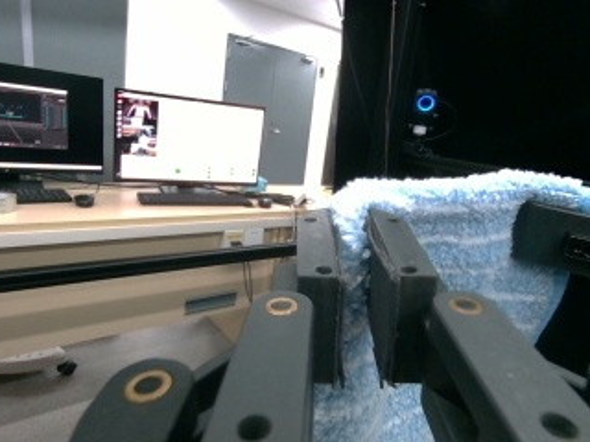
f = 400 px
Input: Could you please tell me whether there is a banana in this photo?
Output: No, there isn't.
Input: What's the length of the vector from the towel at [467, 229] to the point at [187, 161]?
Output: roughly 163 cm
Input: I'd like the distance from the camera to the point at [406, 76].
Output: roughly 133 cm
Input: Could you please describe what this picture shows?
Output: A dark gripper holds a fluffy light blue towel in a room with a desk, two computer monitors, keyboards, a grey door and black curtains in the background.
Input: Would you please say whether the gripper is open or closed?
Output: The gripper is nearly closed, with fabric pinched between its jaws.
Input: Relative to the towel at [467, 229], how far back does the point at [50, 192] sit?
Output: roughly 124 cm
